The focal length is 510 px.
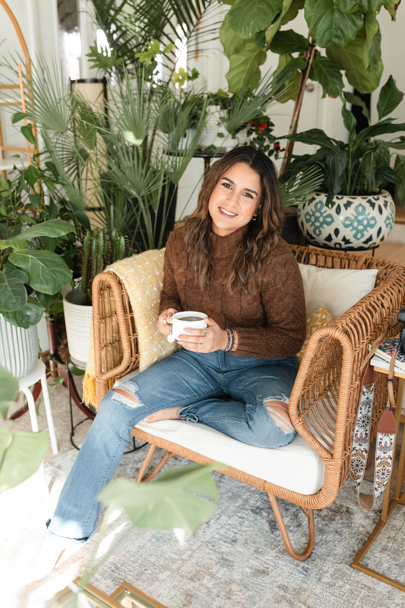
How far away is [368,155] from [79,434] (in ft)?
5.19

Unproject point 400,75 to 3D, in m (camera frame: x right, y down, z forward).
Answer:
(1.55, -1.80, 4.01)

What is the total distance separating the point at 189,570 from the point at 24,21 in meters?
2.34

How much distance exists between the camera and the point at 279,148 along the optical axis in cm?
271

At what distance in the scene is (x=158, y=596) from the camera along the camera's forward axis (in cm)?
124

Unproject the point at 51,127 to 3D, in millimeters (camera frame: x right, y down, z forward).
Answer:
(-512, -596, 1727)

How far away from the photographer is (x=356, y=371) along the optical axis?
3.88 ft

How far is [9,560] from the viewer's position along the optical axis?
1.34 meters

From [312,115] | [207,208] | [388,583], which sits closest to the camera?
[388,583]

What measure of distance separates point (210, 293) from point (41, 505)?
824 millimetres

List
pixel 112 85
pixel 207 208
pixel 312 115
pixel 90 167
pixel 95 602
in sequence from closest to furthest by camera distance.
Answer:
pixel 95 602, pixel 207 208, pixel 90 167, pixel 112 85, pixel 312 115

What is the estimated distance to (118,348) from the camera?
5.30 feet

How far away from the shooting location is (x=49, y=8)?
239 centimetres

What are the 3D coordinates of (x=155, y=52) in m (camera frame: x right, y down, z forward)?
(-0.20, -1.06, 2.15)

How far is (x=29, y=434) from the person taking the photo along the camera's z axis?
44cm

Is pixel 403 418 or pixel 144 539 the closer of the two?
pixel 144 539

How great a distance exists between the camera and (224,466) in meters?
0.44

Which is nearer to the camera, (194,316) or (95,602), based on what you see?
(95,602)

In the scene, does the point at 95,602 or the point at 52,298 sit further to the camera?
the point at 52,298

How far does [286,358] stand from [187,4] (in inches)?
85.2

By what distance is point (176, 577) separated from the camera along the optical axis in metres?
1.30

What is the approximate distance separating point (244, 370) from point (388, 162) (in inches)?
56.4

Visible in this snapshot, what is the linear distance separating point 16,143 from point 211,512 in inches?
94.8
